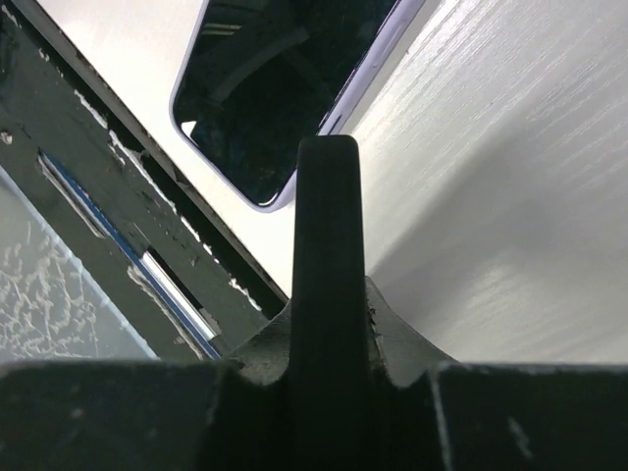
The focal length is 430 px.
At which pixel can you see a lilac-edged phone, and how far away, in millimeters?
(282, 89), 173 millimeters

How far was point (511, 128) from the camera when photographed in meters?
0.139

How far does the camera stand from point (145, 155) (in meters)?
0.247

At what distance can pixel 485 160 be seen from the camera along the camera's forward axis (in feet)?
0.482

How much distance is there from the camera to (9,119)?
11.75 inches

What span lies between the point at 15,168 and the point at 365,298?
0.331m

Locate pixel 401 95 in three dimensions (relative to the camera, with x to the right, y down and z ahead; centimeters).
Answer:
(3.3, -5.2, 15.5)

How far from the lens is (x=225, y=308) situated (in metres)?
0.254

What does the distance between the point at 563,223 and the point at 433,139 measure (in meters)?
0.054

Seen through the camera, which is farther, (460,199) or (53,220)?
(53,220)

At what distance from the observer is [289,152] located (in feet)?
0.600

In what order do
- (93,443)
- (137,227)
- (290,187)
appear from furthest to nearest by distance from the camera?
(137,227) > (290,187) > (93,443)

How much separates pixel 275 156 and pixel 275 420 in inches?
5.85

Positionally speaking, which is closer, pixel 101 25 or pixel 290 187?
pixel 290 187

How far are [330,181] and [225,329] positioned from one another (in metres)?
0.189

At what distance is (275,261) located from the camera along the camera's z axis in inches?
8.66

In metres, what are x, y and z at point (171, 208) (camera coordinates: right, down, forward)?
(-0.081, -0.015, 0.248)

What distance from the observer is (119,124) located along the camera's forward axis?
0.250 metres
